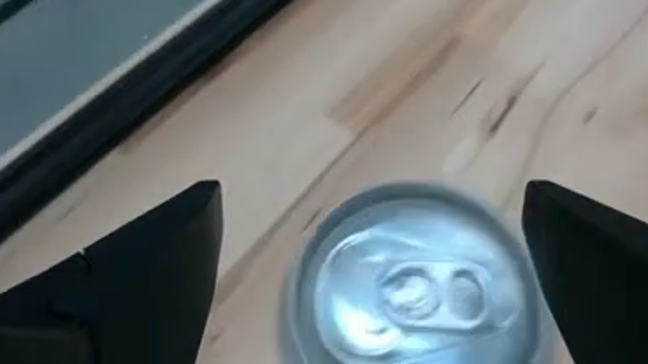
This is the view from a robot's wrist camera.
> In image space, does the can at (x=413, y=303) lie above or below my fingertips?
below
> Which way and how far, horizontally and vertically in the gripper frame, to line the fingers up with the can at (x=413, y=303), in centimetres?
right: 1.0cm and down: 2.7cm
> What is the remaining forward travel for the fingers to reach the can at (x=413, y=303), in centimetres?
0.6cm
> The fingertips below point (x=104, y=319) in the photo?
no
